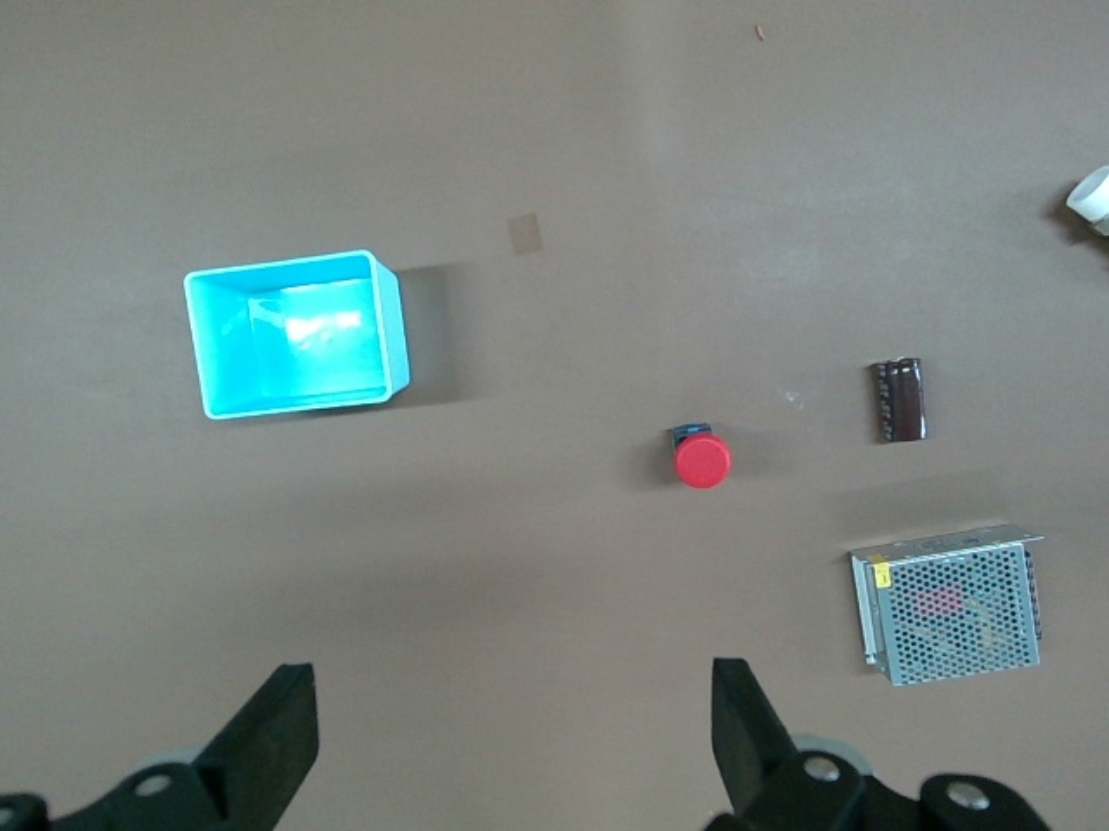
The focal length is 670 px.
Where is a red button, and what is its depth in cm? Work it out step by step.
Pixel: (702, 457)
Edge pixels: (674, 460), (730, 460)
Apparent size = 730 - 674 = 56 px
Physical size ≈ 3.8 cm
Distance from the camera = focal length * physical size / apparent size = 670 * 3.8 / 56 = 45.5 cm
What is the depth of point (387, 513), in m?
0.57
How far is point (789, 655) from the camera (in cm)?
55.2
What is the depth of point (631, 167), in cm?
51.9
